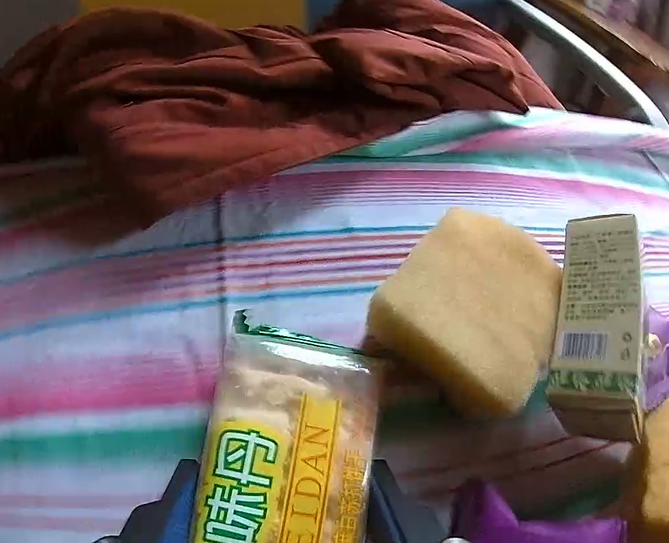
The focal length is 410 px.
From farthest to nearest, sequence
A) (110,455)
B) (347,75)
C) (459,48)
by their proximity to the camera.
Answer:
(459,48) → (347,75) → (110,455)

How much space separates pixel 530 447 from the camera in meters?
0.129

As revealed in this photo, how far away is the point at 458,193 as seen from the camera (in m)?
0.202

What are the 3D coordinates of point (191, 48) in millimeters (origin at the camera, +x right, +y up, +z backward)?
(-64, 115, -173)

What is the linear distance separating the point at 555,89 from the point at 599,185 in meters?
1.215

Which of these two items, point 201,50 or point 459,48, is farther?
point 459,48

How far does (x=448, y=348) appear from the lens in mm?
114

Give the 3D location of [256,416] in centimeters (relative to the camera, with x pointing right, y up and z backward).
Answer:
(-2.0, -3.8, -10.1)

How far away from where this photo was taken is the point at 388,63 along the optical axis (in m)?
0.199

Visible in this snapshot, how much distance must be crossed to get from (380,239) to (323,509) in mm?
117

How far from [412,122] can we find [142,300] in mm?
162

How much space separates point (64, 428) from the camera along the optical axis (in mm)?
115

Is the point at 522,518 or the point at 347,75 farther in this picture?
the point at 347,75

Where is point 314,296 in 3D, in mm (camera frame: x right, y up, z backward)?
(-8, -9, -157)

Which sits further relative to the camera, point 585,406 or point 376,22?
point 376,22

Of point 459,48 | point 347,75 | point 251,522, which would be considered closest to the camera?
point 251,522

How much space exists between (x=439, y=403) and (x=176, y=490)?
0.093m

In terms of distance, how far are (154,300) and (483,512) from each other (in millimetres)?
141

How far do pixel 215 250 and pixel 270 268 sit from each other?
0.083 ft

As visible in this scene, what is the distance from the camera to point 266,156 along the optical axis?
173 mm

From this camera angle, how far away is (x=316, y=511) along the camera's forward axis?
0.295 ft

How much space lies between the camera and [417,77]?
203 mm

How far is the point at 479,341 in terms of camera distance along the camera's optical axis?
0.115 m
